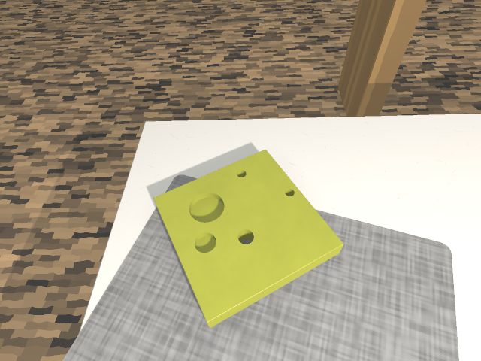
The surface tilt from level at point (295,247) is 0 degrees.
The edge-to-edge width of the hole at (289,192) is 1.3 centimetres.
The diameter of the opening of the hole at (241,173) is 1.4 centimetres.
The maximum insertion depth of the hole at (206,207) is 1.2 centimetres.
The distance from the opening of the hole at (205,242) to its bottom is 1.0 centimetres.
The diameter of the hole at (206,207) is 4.7 centimetres.
